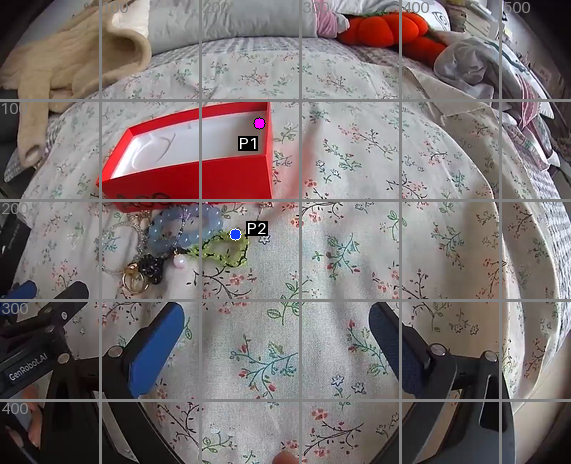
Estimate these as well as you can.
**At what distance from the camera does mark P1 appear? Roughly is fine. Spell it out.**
one hundred ninety-four millimetres

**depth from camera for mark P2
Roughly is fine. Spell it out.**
one hundred eighty-five millimetres

